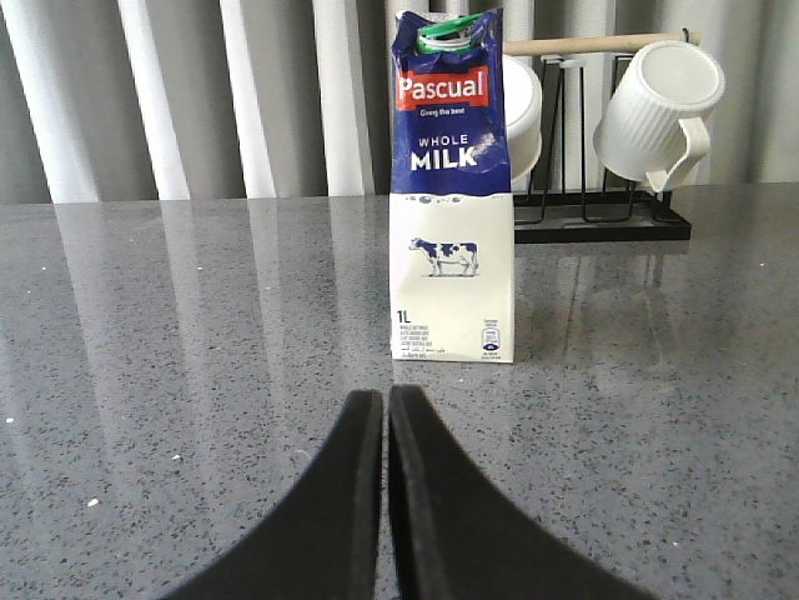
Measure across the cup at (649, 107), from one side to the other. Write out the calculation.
Physical size: about 8.6 cm
Edges: (615, 90), (708, 136)
Size in pixels = sqrt((708 - 615)^2 + (136 - 90)^2) = 104 px
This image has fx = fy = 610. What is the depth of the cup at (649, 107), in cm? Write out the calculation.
Distance from the camera = focal length * physical size / size in pixels = 610 * 8.6 / 104 = 50.4 cm
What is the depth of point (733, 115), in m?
0.736
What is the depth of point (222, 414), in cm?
34.4
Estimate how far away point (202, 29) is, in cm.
74.5
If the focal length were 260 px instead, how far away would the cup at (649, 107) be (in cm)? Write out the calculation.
Distance from the camera = focal length * physical size / size in pixels = 260 * 8.6 / 104 = 21.5 cm
